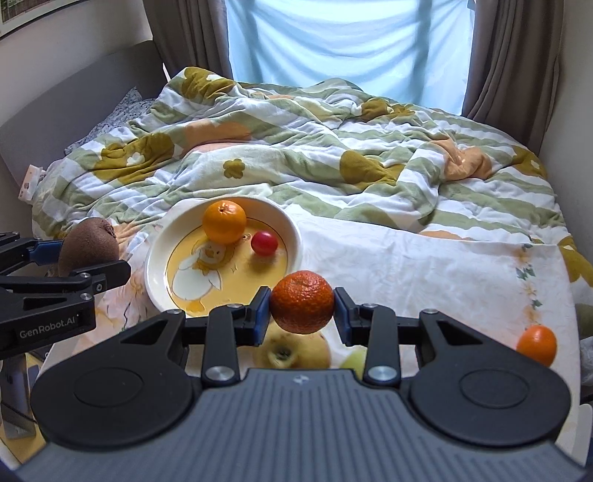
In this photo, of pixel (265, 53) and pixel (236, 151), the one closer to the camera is pixel (236, 151).
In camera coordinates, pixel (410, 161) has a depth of 69.5 centimeters.
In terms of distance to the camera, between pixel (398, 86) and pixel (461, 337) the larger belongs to pixel (398, 86).
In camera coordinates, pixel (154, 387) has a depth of 4.7 centimeters.
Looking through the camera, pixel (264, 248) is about 32.3 centimeters away.
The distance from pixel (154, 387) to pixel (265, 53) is 161.5 centimeters.
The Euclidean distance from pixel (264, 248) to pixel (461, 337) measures 26.7 centimeters.
